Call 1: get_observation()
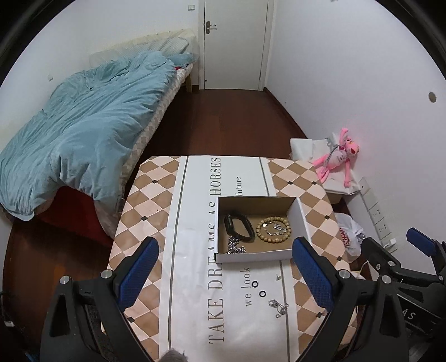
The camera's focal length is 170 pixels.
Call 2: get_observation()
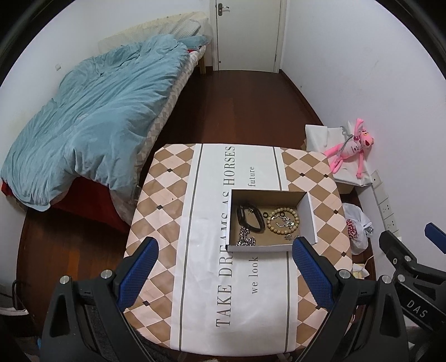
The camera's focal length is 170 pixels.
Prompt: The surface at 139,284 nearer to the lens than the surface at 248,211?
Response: yes

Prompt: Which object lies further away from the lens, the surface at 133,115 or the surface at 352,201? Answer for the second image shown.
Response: surface at 352,201

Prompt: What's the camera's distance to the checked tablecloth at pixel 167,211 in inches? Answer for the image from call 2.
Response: 16.1

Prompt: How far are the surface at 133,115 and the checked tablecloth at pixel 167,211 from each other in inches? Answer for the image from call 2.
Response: 13.2

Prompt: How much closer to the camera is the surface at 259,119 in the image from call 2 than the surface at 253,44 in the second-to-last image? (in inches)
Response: 11.5

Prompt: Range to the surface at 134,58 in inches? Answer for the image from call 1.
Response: 49.4

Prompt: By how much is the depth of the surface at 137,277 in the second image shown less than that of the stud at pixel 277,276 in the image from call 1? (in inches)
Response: 9.1

